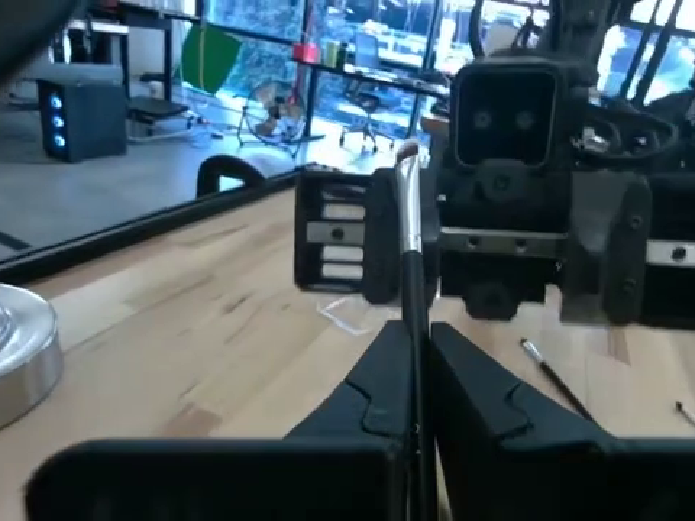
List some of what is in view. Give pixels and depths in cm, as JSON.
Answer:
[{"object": "brush handle", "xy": [413, 248], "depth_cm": 11.9}]

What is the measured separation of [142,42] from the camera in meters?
4.121

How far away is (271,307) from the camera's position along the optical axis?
441 mm

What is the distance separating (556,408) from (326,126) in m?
4.576

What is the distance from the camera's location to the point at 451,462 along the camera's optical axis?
80 millimetres

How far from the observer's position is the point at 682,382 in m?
0.422

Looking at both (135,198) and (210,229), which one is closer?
(210,229)

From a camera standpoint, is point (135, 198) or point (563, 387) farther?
point (135, 198)

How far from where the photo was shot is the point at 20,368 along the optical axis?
28.6cm

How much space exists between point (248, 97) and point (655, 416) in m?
4.705

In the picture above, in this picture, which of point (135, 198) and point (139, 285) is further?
point (135, 198)

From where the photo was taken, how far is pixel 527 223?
0.201 meters

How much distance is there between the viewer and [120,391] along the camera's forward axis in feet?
1.044

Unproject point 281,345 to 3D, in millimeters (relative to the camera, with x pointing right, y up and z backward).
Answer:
(-53, -69, -389)

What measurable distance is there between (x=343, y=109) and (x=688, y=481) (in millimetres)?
4535

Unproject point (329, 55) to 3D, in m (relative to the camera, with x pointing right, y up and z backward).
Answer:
(-0.154, 1.824, -4.198)

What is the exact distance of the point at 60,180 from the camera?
297.6 centimetres

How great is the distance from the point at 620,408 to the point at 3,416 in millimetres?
437
